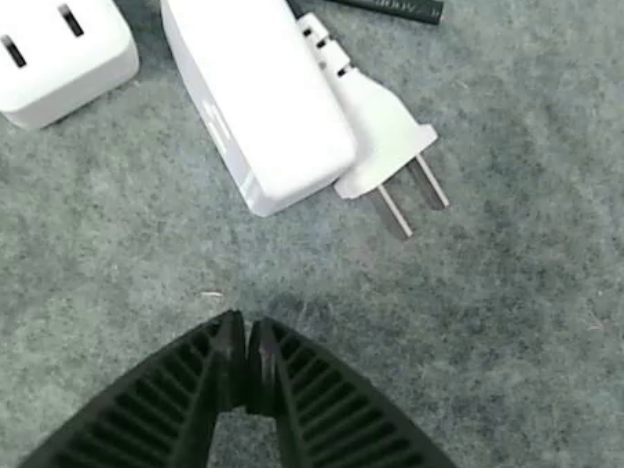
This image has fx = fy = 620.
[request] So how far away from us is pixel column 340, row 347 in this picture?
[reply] ~14.4 cm
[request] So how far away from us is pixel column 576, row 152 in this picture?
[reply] ~16.2 cm
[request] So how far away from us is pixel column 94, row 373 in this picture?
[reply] ~13.2 cm
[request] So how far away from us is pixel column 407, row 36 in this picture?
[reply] ~15.5 cm
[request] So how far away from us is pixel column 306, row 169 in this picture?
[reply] ~11.6 cm
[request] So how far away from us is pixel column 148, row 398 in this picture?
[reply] ~10.1 cm
